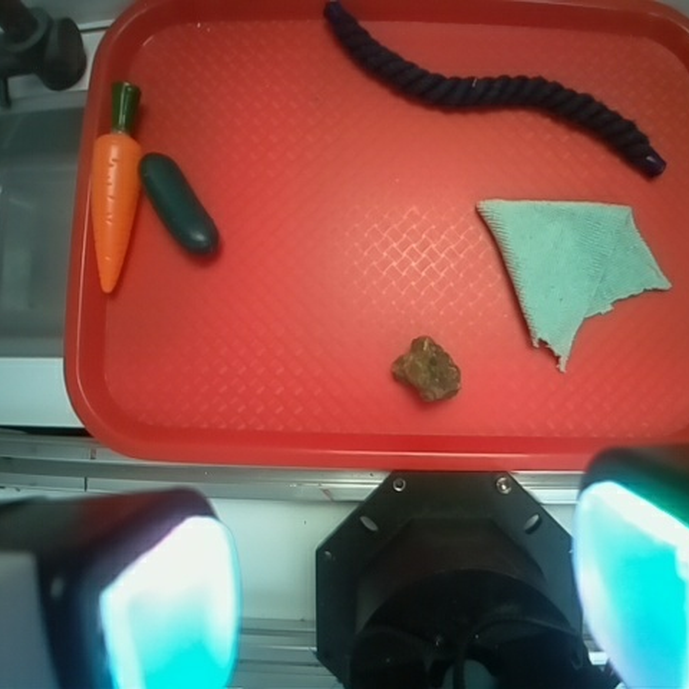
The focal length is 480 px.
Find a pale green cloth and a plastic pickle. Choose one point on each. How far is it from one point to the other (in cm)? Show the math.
Pale green cloth: pixel (572, 266), depth ≈ 28.1 cm
Plastic pickle: pixel (177, 203), depth ≈ 26.5 cm
Difference in the image plane ≈ 23.2 cm
Depth difference = 28.1 - 26.5 = 1.6 cm
Distance = √(difference in the image plane² + depth difference²) = √(23.2² + 1.6²) = 23.3 cm
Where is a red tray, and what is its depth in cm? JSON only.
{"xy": [290, 389], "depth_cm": 27.9}
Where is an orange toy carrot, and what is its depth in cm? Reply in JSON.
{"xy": [112, 194], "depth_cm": 26.5}
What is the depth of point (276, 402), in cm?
27.9
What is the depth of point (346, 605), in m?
0.253
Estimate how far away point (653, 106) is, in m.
0.295
